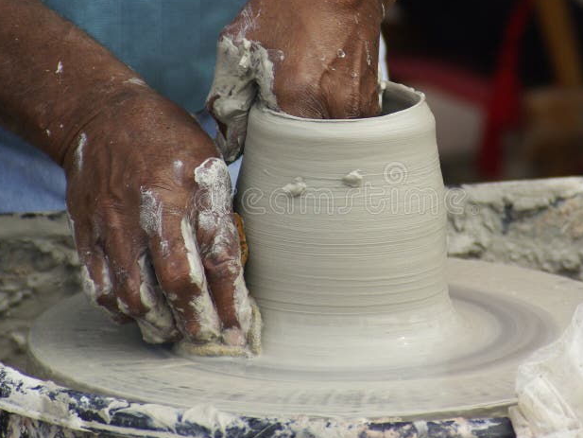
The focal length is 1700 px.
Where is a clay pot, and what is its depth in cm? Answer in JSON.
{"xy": [347, 236], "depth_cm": 104.4}
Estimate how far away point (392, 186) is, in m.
1.047
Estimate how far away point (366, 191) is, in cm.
104.0
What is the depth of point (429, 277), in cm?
108.1
